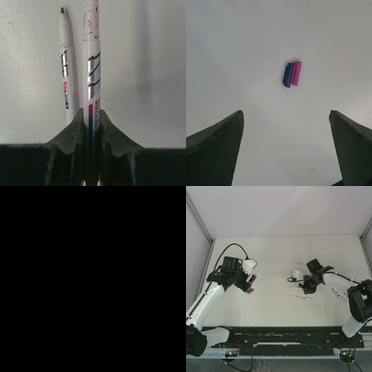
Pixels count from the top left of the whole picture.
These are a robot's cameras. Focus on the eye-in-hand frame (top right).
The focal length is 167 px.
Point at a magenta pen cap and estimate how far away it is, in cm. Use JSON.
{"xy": [296, 73], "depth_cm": 28.0}
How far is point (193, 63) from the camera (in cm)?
31.5
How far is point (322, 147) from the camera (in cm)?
31.4
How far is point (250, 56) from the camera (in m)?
0.294
